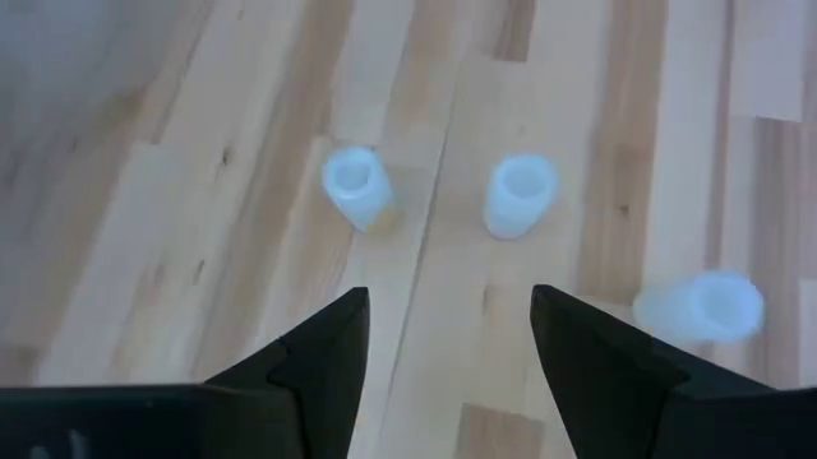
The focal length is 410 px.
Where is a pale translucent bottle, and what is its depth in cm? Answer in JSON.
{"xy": [524, 185], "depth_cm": 20.5}
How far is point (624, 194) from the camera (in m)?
0.26
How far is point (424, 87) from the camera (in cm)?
28.8
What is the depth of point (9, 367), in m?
0.26
